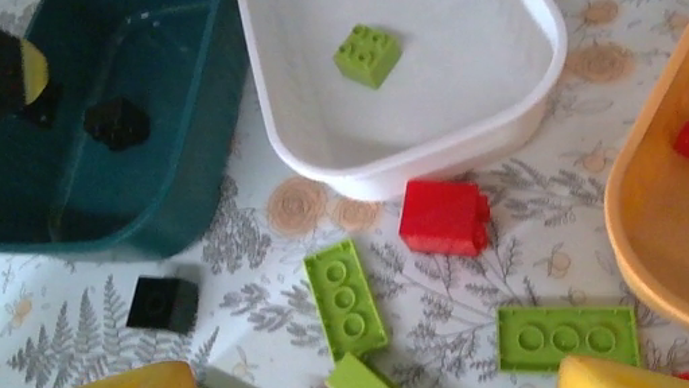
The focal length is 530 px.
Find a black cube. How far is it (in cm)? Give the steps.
Pixel: (160, 305)
Opposite edges: (132, 299), (197, 308)
Size in pixels = sqrt((197 - 132)^2 + (308 - 299)^2) = 66 px
Actual size ≈ 3.9 cm
Depth = focal length * actual size / size in pixels = 530 * 3.9 / 66 = 31.3 cm
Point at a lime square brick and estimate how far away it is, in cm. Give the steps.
Pixel: (369, 55)
Opposite edges: (343, 42), (393, 67)
Size in pixels = sqrt((393 - 343)^2 + (67 - 42)^2) = 56 px
Actual size ≈ 3.7 cm
Depth = focal length * actual size / size in pixels = 530 * 3.7 / 56 = 35.0 cm
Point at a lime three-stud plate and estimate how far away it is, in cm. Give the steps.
Pixel: (568, 337)
Opposite edges: (497, 339), (638, 339)
Size in pixels = 638 - 497 = 141 px
Actual size ≈ 6.4 cm
Depth = focal length * actual size / size in pixels = 530 * 6.4 / 141 = 24.1 cm
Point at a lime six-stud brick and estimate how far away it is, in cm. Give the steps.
Pixel: (346, 297)
Opposite edges: (327, 248), (362, 354)
Size in pixels = sqrt((362 - 327)^2 + (354 - 248)^2) = 112 px
Actual size ≈ 6.4 cm
Depth = focal length * actual size / size in pixels = 530 * 6.4 / 112 = 30.3 cm
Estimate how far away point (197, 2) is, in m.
0.430
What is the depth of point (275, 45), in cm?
34.9
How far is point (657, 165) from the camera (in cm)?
27.2
